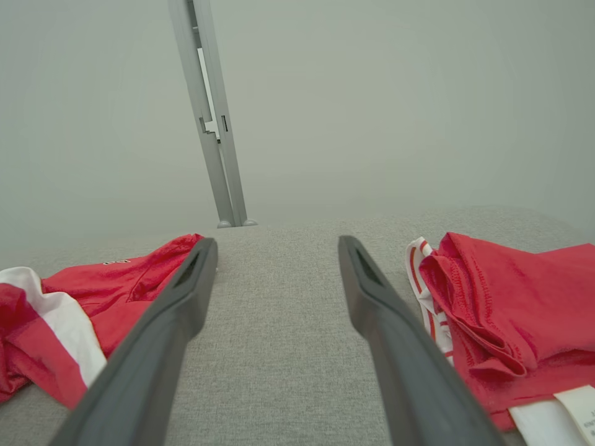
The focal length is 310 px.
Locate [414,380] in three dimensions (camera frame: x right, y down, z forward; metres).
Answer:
(0.023, 0.032, 0.064)

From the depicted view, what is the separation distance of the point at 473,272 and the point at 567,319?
0.225 feet

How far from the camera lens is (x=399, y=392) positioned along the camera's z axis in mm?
65

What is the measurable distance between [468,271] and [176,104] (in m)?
0.659

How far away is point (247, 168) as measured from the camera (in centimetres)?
73.3

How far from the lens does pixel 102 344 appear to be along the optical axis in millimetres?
219

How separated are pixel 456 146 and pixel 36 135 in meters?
1.006

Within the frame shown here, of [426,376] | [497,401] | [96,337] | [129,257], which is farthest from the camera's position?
[129,257]

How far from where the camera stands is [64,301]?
26.2 centimetres

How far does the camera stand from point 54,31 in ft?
1.933

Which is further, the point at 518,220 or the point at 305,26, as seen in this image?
the point at 305,26

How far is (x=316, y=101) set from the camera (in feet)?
2.197

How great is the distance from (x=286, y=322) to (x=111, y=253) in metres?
0.310

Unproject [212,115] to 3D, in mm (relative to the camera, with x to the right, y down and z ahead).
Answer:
(-194, -247, 682)

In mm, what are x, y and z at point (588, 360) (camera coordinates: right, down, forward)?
(193, 92, 214)

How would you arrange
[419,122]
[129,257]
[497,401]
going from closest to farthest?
1. [497,401]
2. [129,257]
3. [419,122]

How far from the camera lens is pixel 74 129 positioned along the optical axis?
682mm

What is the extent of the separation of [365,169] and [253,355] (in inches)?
22.73

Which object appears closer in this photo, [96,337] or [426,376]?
[426,376]

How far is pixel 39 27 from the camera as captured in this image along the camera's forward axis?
22.97 inches

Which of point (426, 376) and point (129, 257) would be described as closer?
point (426, 376)

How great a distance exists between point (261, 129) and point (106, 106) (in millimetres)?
366

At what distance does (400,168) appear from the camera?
2.430 ft
